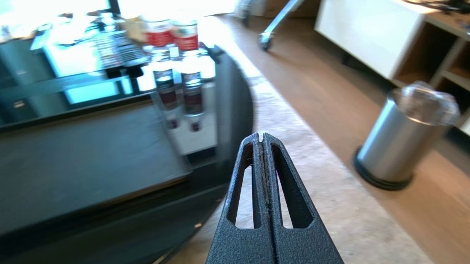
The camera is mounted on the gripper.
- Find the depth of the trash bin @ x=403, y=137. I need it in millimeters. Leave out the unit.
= 885
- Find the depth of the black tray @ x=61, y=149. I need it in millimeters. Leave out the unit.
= 471
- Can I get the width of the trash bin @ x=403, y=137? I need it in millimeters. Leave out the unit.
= 190
